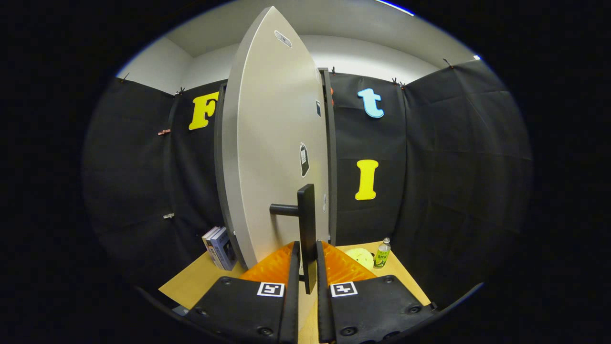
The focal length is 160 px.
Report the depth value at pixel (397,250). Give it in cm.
92.6 centimetres

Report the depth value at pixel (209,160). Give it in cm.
79.7 centimetres

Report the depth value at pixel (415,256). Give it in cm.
75.2 centimetres

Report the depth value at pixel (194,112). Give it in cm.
73.9 centimetres

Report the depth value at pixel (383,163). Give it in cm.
89.4 centimetres

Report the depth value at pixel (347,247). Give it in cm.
80.7 centimetres

